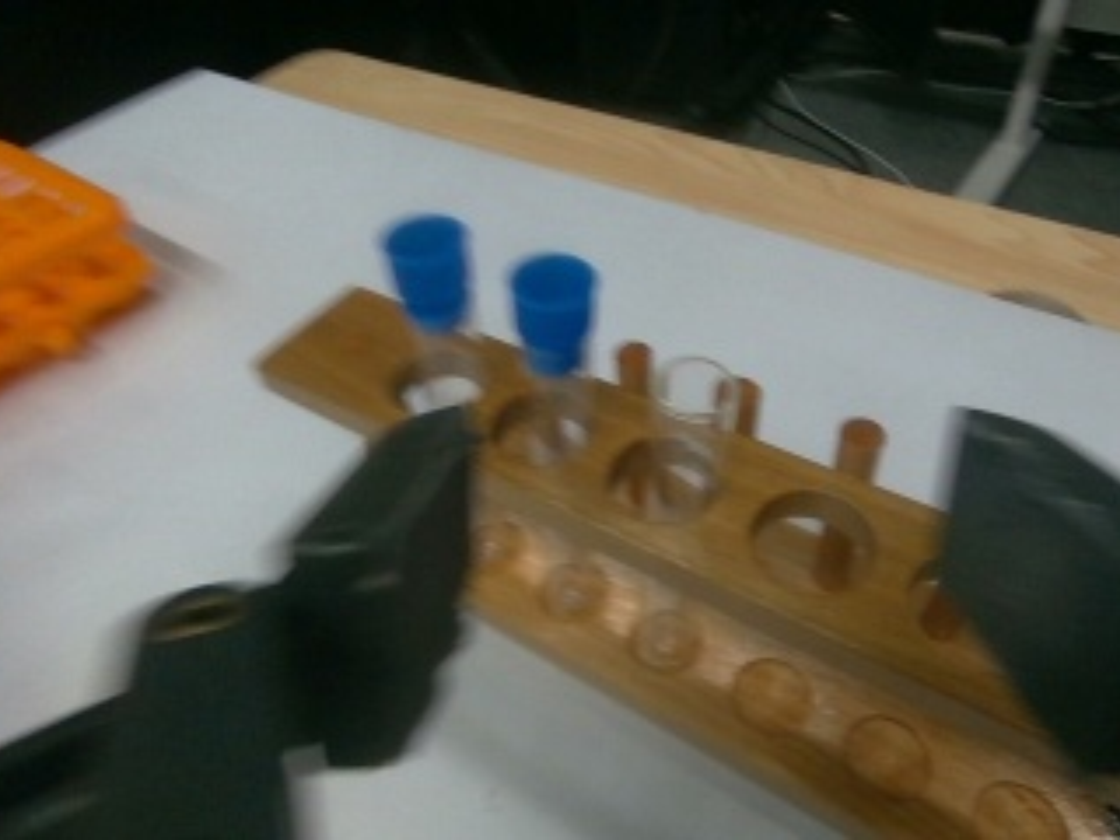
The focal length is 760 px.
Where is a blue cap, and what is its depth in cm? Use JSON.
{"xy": [554, 281], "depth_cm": 13.7}
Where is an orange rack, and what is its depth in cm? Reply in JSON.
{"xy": [19, 267], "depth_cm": 29.6}
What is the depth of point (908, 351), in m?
0.291
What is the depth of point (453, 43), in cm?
147.7
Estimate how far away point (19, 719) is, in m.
0.216
